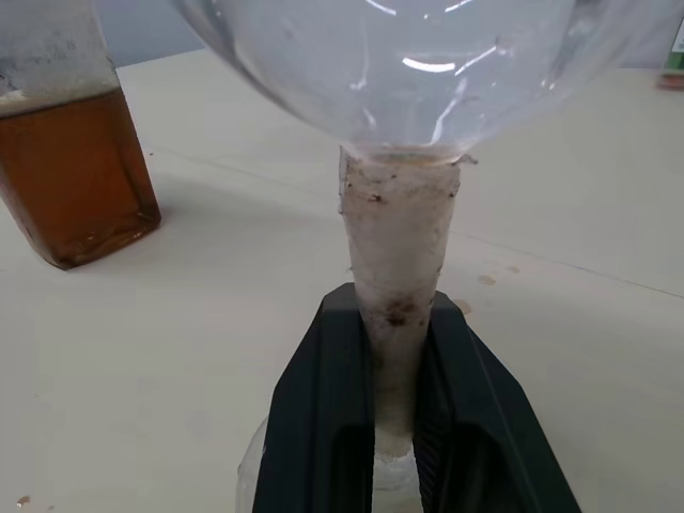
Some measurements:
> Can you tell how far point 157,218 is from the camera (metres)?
The camera is 0.208 m from point 157,218.
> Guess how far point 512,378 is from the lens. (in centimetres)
Its depth is about 6.5 cm.
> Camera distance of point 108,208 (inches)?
Roughly 7.3 in from the viewpoint.
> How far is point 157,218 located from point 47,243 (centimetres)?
About 4.9 cm apart.
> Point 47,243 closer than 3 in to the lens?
no
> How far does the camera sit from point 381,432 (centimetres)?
It's 7.8 cm away.
